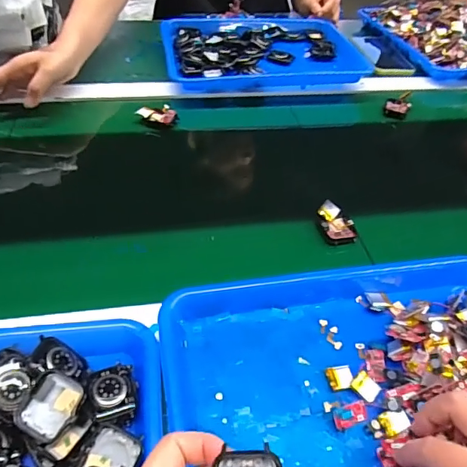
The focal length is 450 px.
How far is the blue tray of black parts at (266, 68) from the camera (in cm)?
79.6
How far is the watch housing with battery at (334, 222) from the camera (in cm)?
51.3
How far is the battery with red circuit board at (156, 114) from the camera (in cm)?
65.5
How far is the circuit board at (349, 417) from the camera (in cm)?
34.8
